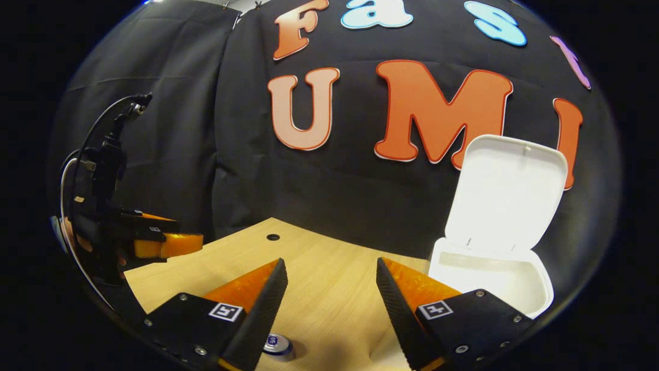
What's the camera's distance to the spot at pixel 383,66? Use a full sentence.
The spot at pixel 383,66 lies at roughly 17 inches from the camera.
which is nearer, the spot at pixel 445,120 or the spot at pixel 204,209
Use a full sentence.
Of the spot at pixel 445,120 and the spot at pixel 204,209, the one in front from the camera's view is the spot at pixel 445,120.
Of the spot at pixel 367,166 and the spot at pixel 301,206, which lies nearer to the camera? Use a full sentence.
In the comparison between the spot at pixel 367,166 and the spot at pixel 301,206, the closer to the camera is the spot at pixel 367,166.
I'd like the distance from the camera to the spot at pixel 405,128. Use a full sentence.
The distance between the lens and the spot at pixel 405,128 is 18 inches.
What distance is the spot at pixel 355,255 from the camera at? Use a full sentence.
The spot at pixel 355,255 appears at a camera distance of 23 inches.
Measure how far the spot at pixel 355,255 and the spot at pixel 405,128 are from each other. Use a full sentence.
The direct distance between the spot at pixel 355,255 and the spot at pixel 405,128 works out to 18 inches.
